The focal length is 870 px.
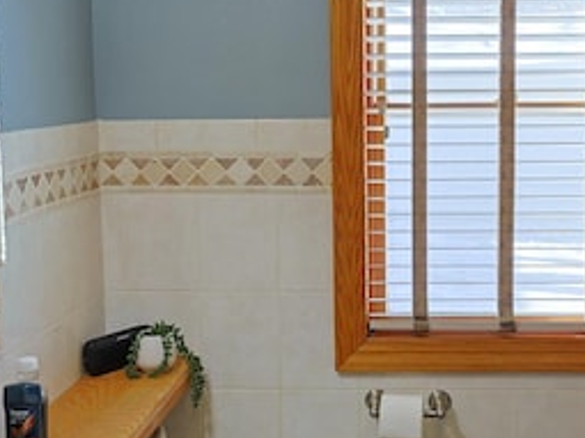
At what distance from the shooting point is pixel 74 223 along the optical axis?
2141mm

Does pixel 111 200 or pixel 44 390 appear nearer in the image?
pixel 44 390

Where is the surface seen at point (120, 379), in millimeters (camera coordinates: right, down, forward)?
(-400, 379, 2177)

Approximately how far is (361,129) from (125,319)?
2.59 ft

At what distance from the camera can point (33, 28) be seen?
192 cm

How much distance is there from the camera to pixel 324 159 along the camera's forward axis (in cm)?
221

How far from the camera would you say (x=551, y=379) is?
2172 mm

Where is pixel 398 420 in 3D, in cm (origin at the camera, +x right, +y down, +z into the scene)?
(27, 50, 217)

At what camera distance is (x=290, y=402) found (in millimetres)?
2313

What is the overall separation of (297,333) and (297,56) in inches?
28.0

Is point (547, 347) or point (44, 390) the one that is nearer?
point (44, 390)

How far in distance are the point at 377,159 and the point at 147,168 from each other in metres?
0.59

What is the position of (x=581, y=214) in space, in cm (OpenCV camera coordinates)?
(74, -1, 214)

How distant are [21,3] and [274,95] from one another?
63 cm

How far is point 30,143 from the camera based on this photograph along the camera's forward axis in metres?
1.91

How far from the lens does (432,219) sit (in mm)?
2212

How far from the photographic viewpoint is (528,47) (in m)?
2.09

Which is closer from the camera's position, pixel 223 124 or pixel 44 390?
pixel 44 390

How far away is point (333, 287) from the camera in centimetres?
224

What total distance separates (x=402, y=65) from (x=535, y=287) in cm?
67

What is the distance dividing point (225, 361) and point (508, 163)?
35.1 inches
